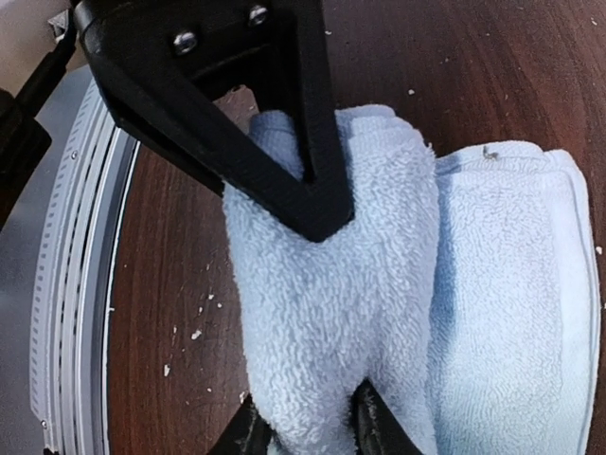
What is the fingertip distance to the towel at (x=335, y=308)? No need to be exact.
~4 centimeters.
